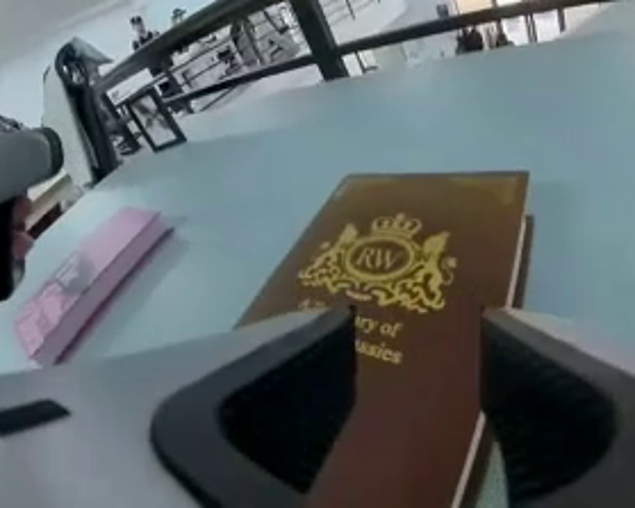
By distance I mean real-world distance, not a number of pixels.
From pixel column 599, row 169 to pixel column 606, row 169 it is 6 mm.
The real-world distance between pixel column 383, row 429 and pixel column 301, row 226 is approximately 236 mm.
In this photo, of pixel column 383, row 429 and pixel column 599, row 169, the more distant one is pixel column 599, row 169.
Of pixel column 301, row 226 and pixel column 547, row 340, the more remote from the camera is pixel column 301, row 226.
